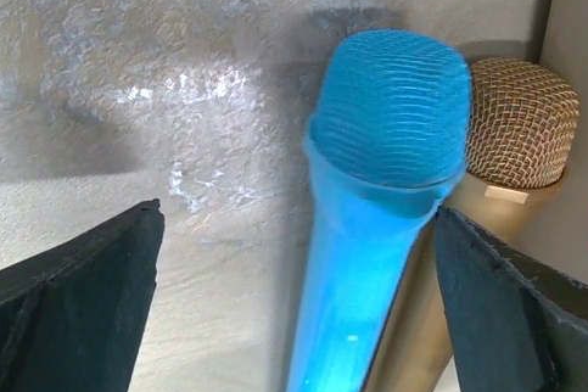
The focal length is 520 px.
> If this photo were flipped horizontally, which side of the gold microphone at (525, 111) would the blue microphone at (385, 135) appear on, right or left?
right
> If the gold microphone at (525, 111) is to end up where the blue microphone at (385, 135) is now, must it go left or right in the camera view?
left
